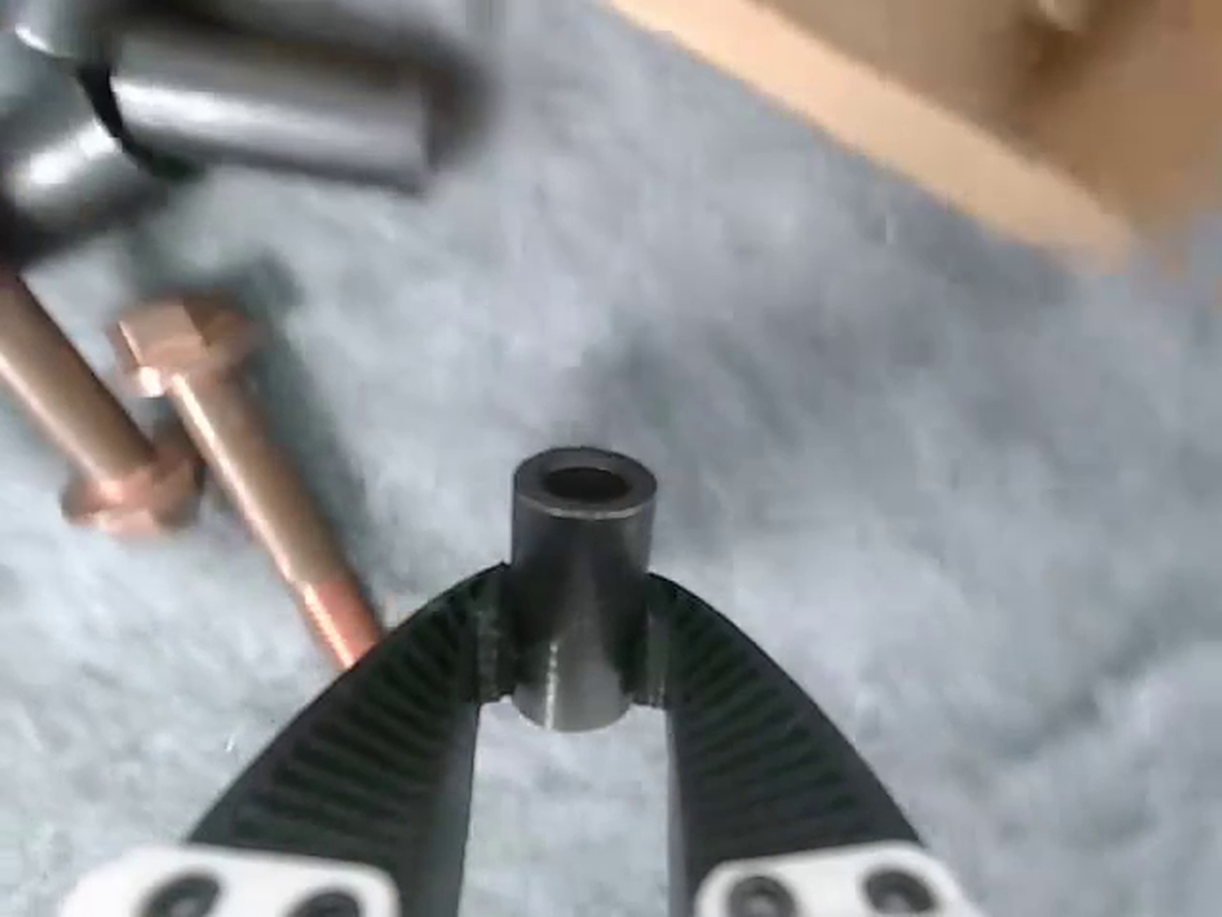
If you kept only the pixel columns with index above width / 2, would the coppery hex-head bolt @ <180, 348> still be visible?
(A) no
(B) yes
A
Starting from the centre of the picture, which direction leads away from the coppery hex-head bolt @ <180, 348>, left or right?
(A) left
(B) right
B
